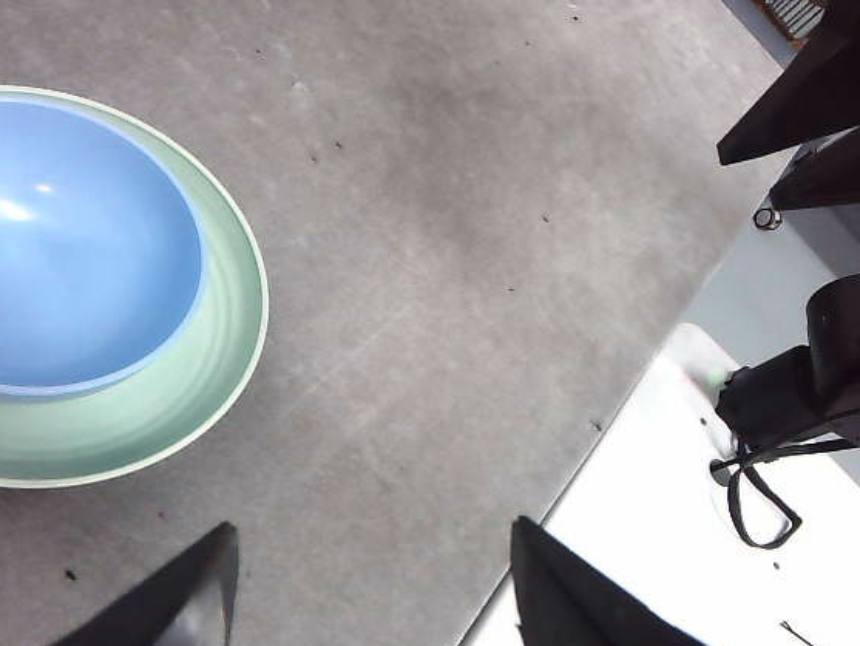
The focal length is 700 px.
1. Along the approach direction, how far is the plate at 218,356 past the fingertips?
19.9 cm.
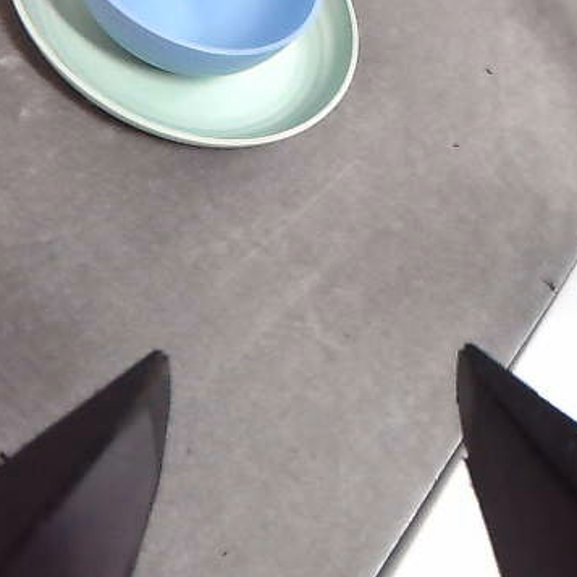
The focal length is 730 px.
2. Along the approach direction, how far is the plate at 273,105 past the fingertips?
31.1 cm.
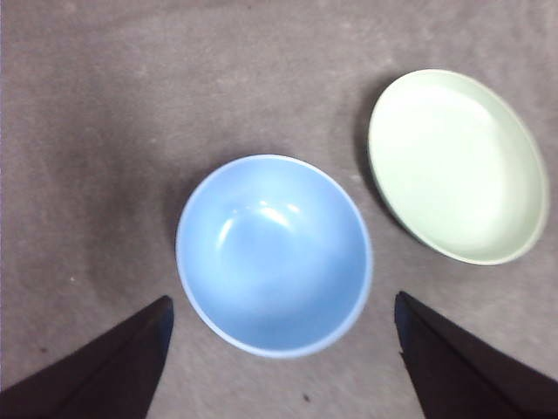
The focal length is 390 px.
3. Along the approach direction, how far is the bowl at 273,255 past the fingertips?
17.8 cm.
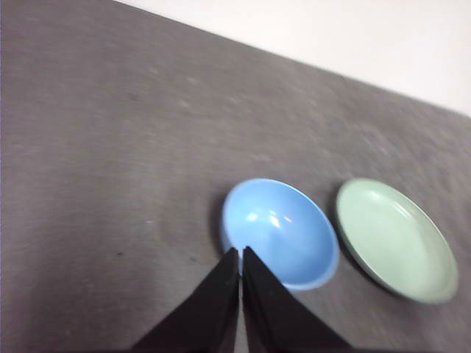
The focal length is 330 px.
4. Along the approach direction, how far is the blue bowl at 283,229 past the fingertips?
25.8 cm.
